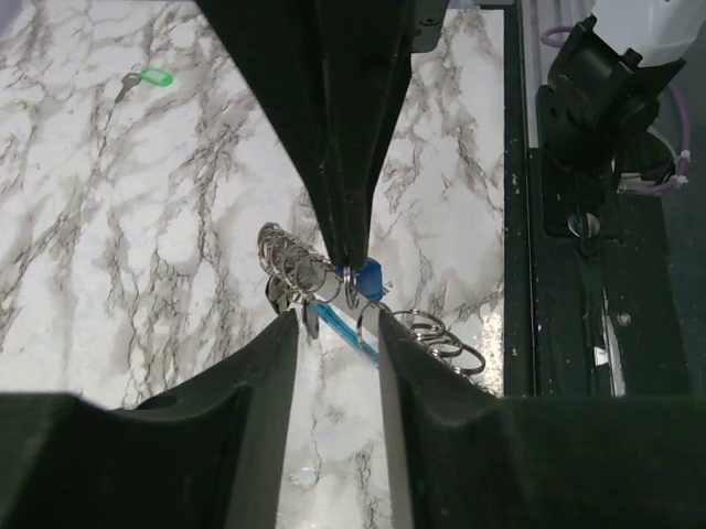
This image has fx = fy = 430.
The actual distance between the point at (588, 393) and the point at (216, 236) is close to 0.381 m.
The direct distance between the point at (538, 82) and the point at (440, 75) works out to 0.117 m.
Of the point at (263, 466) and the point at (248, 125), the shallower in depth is the point at (263, 466).
